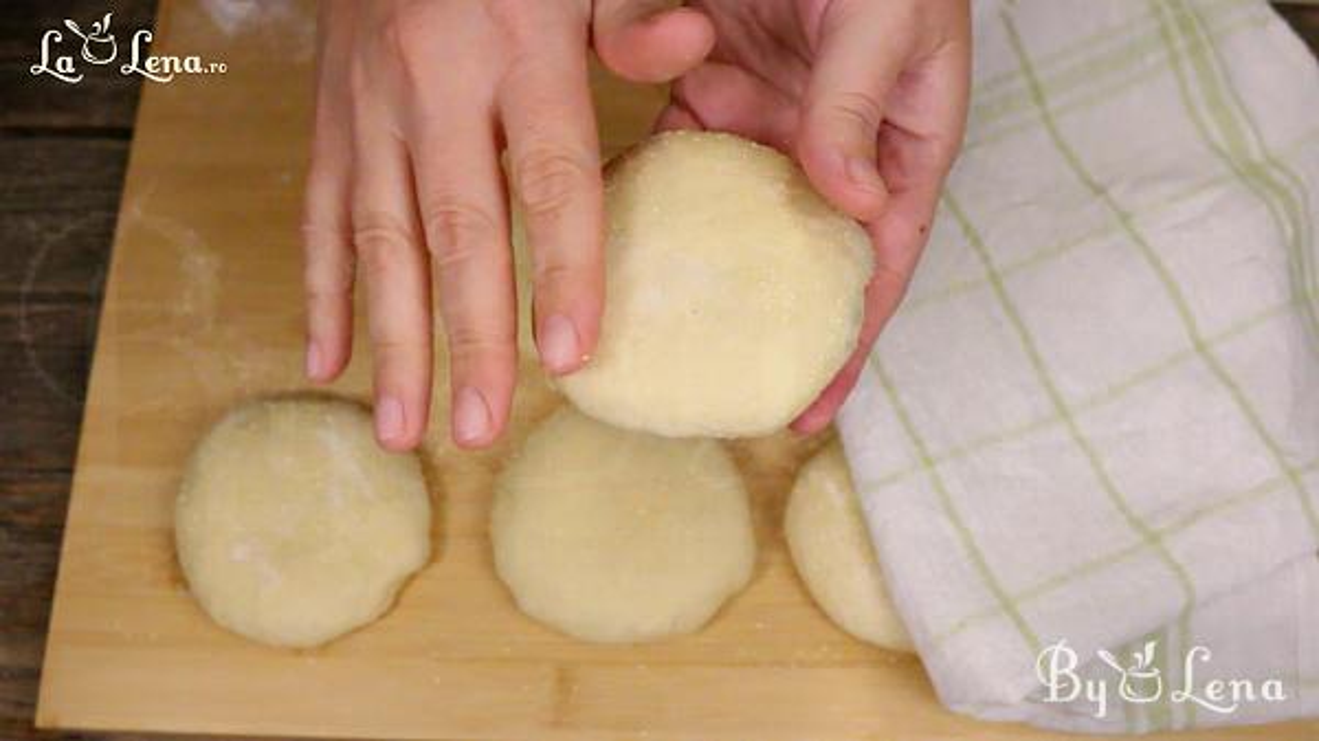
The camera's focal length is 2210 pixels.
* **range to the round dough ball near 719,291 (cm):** 56.9
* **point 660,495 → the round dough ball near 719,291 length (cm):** 12.7
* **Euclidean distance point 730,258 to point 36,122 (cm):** 31.1
